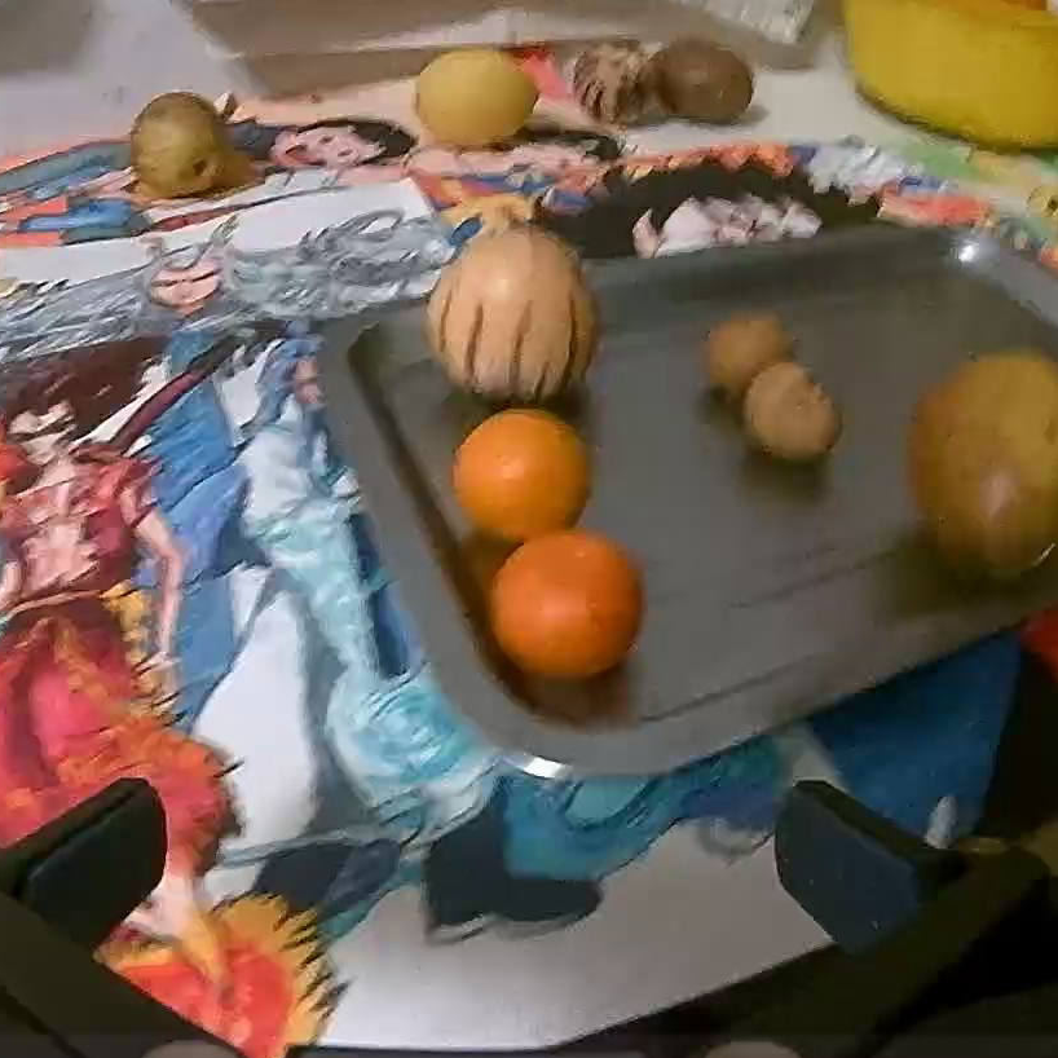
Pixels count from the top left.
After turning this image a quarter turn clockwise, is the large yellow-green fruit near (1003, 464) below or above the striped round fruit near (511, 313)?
below
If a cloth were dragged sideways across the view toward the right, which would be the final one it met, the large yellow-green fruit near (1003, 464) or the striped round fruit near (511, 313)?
the large yellow-green fruit
